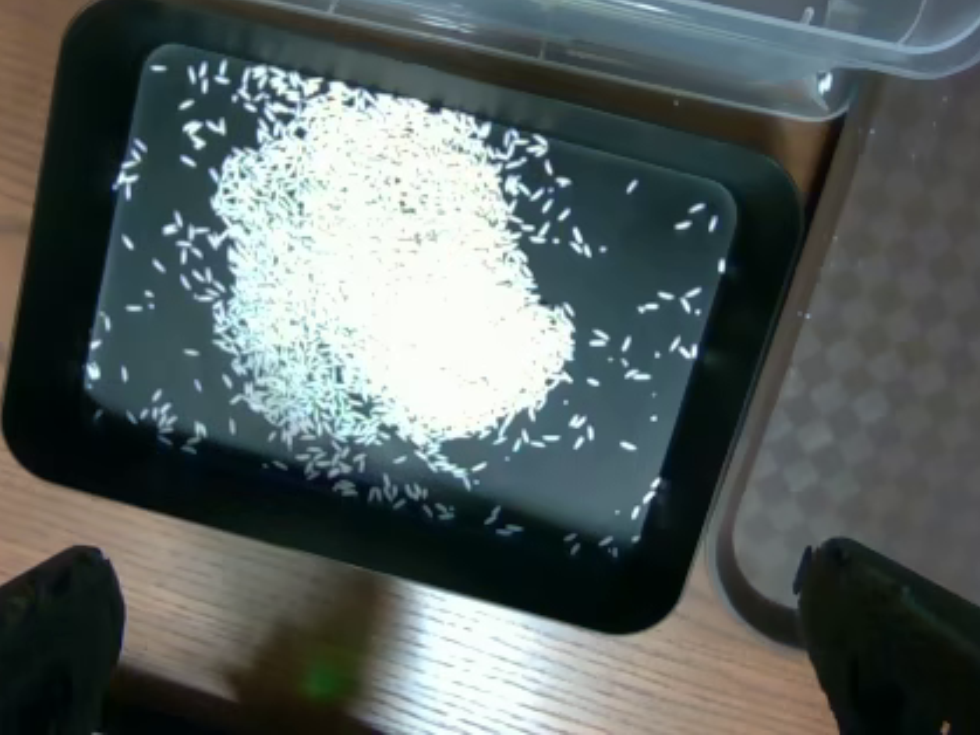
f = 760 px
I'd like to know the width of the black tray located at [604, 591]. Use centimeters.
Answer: About 20 centimeters across.
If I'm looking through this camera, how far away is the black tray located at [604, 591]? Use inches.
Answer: Its depth is about 12 inches.
